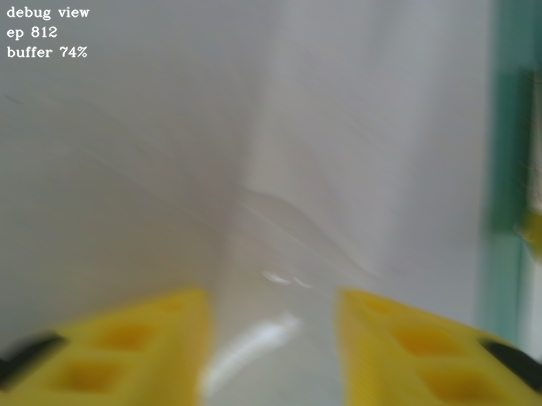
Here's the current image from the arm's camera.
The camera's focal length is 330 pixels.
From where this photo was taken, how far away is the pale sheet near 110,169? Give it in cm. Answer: 7.7 cm
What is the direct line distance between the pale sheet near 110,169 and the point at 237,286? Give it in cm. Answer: 4.6 cm
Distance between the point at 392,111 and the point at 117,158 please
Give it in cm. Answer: 9.9 cm
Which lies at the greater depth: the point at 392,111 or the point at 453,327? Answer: the point at 392,111
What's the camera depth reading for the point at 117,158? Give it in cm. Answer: 7.7 cm
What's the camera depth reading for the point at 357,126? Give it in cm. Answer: 11.7 cm
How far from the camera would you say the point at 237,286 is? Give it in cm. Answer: 9.5 cm
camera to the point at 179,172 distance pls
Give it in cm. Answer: 8.5 cm
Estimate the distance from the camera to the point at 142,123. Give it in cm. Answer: 8.0 cm
